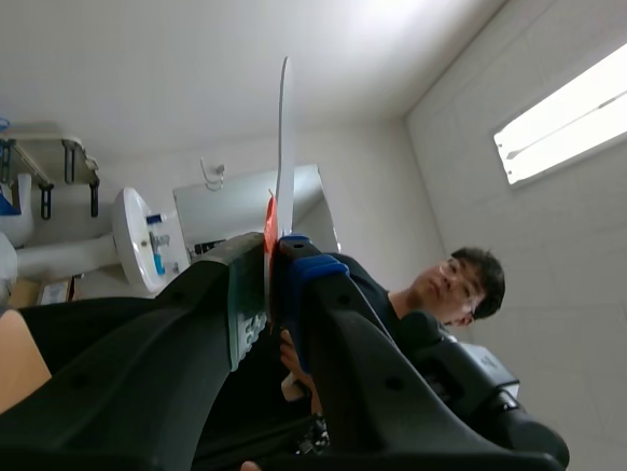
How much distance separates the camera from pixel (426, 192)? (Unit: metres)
2.881
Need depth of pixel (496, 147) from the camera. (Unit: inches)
81.6
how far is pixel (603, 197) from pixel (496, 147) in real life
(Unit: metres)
0.610
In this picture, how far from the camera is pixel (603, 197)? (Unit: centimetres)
157.4
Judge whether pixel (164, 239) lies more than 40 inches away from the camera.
Yes.
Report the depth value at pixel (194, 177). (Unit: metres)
2.678
